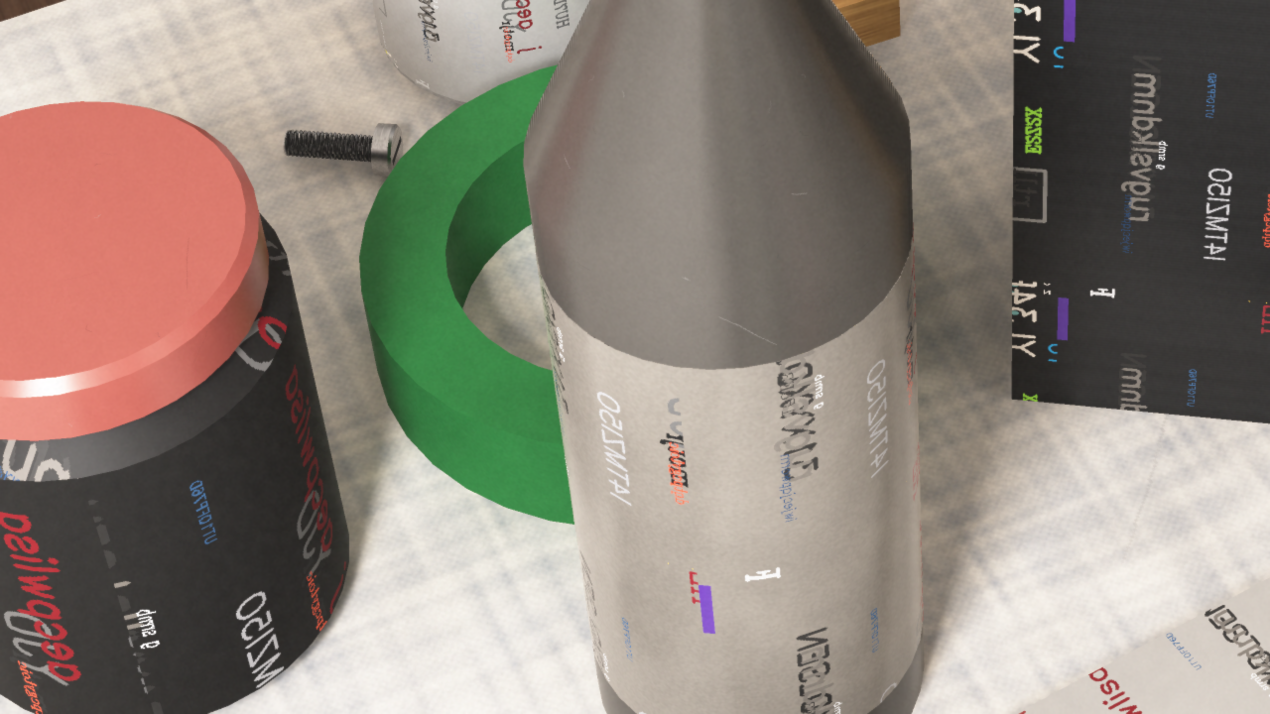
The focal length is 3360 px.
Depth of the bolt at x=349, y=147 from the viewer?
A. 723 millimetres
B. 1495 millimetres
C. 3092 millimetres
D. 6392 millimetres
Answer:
A.
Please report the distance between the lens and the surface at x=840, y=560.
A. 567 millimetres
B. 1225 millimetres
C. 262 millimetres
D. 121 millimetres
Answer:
A.
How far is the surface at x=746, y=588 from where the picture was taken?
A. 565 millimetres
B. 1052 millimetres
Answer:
A.
